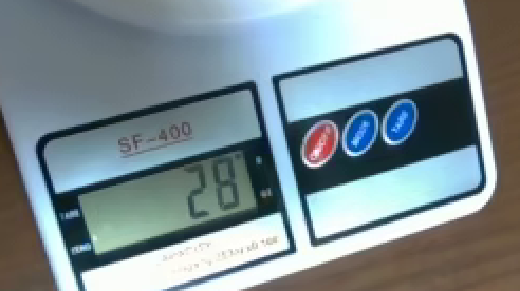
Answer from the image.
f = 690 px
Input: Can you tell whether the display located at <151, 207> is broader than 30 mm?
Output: Nope.
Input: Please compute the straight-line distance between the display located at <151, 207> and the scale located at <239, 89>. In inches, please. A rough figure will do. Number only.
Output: 2
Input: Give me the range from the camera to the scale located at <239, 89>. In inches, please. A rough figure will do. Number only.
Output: 8
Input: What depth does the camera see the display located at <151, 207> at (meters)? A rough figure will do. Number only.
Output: 0.21
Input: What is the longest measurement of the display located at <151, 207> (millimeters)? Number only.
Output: 51
